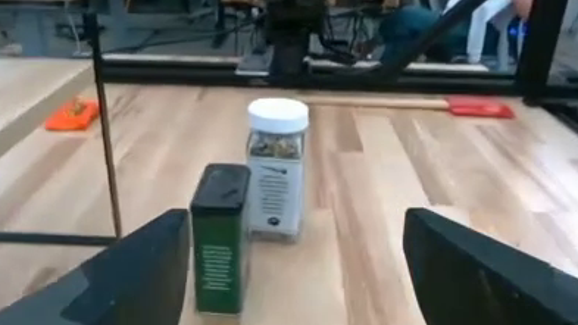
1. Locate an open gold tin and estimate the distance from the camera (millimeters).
not in frame
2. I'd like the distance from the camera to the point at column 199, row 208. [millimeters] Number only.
281
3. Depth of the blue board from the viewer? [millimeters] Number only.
not found
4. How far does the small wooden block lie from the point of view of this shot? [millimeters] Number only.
small wooden block not visible
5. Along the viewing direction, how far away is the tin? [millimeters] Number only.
295
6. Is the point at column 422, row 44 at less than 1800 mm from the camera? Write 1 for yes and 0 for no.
1
